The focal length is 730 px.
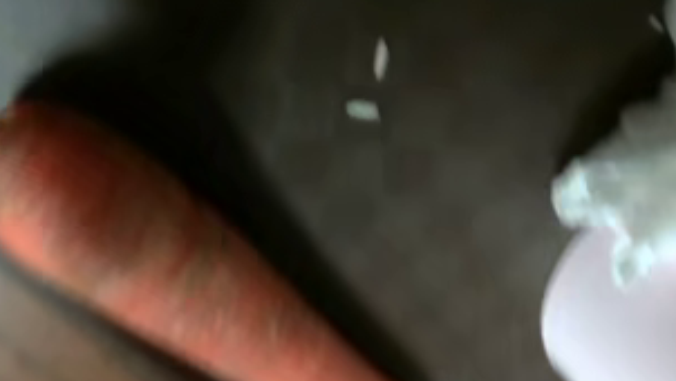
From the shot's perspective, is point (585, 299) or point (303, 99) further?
point (585, 299)

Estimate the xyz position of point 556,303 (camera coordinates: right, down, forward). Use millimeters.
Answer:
(56, 29, 186)

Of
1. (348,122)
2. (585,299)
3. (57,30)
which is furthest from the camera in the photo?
(585,299)

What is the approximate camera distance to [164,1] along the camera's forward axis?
13.1 cm

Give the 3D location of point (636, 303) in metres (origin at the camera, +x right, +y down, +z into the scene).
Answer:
(0.067, 0.026, 0.164)

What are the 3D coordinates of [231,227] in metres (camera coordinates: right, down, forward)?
(-0.023, 0.008, 0.155)

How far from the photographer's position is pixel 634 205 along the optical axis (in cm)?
15.2

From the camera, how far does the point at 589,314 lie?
175 mm

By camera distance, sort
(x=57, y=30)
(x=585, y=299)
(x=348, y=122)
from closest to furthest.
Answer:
(x=57, y=30)
(x=348, y=122)
(x=585, y=299)

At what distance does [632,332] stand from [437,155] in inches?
2.35

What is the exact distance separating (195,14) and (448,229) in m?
0.076

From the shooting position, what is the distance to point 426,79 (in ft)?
0.494

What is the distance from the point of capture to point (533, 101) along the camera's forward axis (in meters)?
0.159

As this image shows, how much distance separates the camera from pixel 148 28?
13.3cm

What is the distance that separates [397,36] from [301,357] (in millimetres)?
71

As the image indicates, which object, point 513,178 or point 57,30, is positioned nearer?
point 57,30

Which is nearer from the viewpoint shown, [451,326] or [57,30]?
[57,30]

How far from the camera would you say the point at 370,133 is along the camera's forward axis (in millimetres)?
154

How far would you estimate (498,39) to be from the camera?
15.0cm

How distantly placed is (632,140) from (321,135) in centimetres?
6.5

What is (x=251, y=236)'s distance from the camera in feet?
0.525

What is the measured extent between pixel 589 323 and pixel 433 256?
4.2 centimetres

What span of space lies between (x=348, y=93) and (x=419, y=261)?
4.8 centimetres
